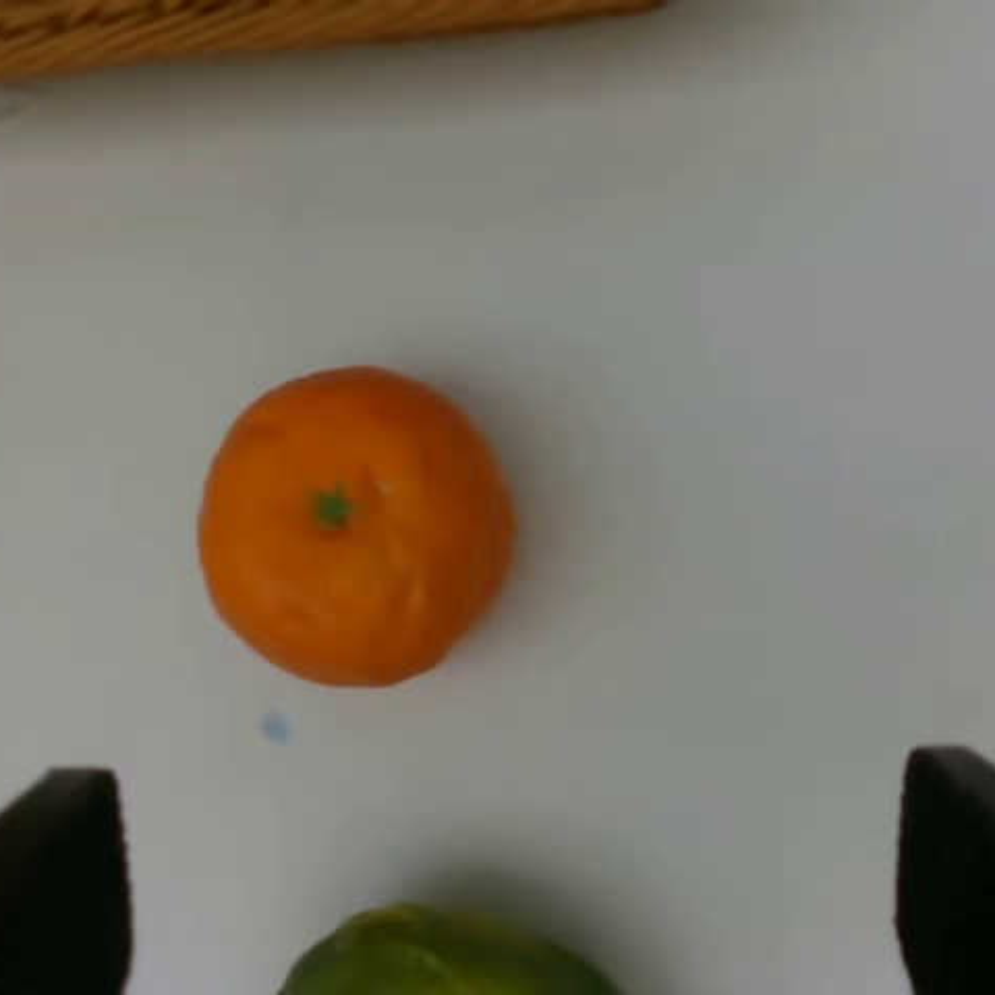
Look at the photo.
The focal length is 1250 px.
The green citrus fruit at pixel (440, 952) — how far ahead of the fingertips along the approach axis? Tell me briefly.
Around 11.8 cm forward.
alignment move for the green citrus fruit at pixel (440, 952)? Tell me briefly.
1.0 cm left and 12.1 cm down in the tool frame.
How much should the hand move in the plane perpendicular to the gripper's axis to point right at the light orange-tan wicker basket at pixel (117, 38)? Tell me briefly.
9.5 cm left and 6.2 cm up should do it.
